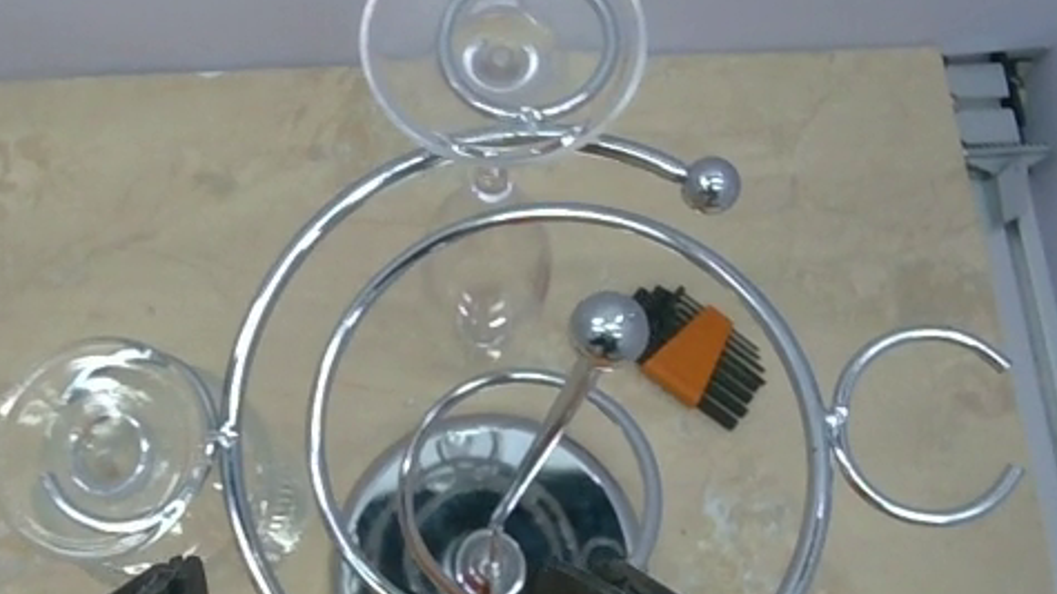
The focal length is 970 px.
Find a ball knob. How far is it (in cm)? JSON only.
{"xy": [606, 321], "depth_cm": 16.9}
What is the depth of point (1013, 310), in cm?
50.4
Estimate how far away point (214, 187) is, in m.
0.518
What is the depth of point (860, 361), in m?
0.464
